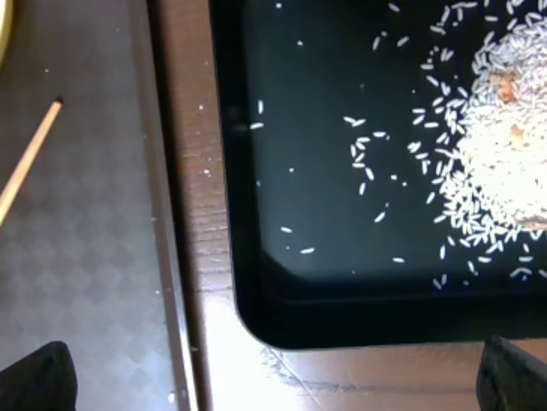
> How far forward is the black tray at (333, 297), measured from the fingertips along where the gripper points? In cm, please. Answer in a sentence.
Measured along the approach axis, the fingertips are short of the black tray at (333, 297) by 15 cm.
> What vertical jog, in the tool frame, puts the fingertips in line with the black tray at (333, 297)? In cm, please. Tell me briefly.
Shift 8 cm down.
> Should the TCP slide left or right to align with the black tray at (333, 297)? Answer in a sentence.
To reach the black tray at (333, 297), the hand has to go right.
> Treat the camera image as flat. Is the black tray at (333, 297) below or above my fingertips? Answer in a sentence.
The black tray at (333, 297) appears above the fingertips in the camera image.
